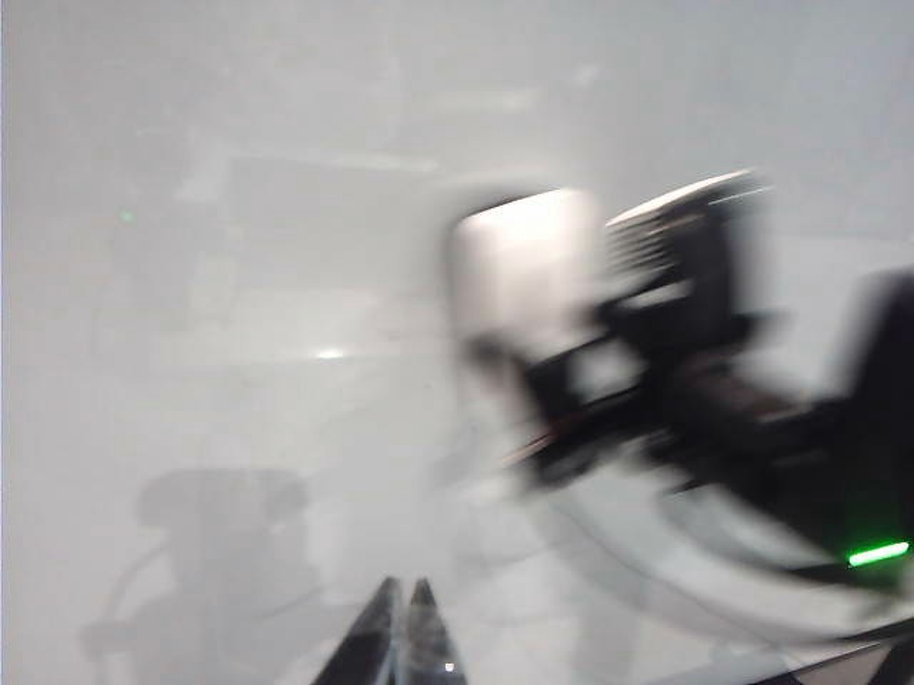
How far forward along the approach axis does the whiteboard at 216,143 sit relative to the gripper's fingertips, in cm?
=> 36.6
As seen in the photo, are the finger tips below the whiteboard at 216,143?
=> yes
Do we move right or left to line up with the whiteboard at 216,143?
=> left
